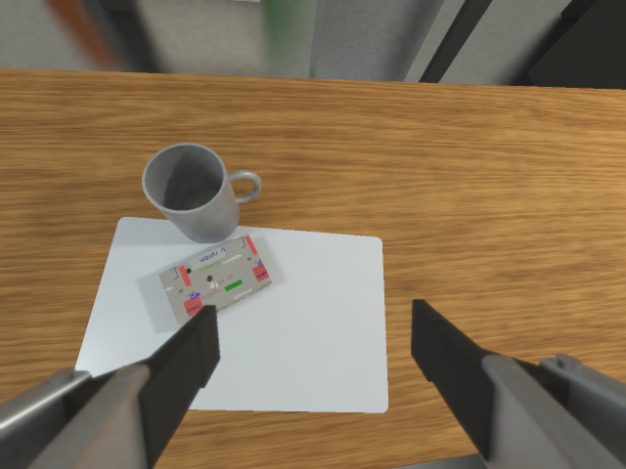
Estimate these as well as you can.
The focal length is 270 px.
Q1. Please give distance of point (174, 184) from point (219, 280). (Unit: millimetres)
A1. 132

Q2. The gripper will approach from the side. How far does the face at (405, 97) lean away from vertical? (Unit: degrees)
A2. 90

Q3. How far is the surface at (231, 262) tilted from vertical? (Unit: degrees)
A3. 90

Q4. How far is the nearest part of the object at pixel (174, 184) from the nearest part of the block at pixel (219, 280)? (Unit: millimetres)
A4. 14

